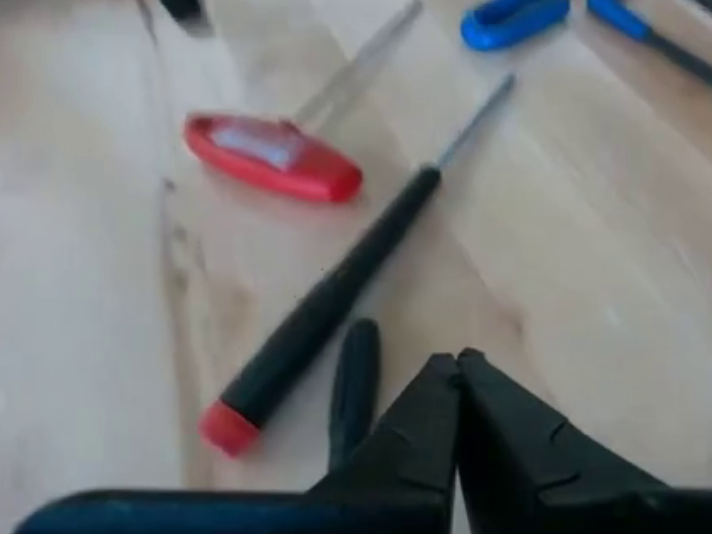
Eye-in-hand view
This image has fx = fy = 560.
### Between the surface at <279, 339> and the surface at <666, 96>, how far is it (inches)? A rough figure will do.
6

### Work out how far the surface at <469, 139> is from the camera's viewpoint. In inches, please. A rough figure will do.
8

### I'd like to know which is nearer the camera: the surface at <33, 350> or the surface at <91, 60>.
surface at <33, 350>

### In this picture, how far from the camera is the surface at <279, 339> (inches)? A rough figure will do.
6

